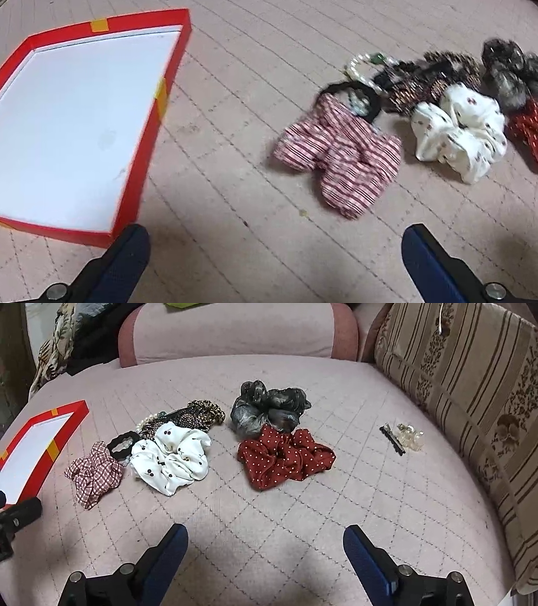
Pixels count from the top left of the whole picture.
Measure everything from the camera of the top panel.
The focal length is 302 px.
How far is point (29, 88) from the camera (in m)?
0.270
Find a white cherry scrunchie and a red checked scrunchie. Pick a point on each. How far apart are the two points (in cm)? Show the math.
White cherry scrunchie: at (459, 133), depth ≈ 18.4 cm
Red checked scrunchie: at (341, 157), depth ≈ 18.6 cm
Gap in the image plane ≈ 8.8 cm
Depth gap = 18.6 - 18.4 = 0.2 cm
Distance = √(gap in the image plane² + depth gap²) = √(8.8² + 0.2²) = 8.8 cm
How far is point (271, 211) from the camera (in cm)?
19.4
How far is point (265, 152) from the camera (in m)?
0.225
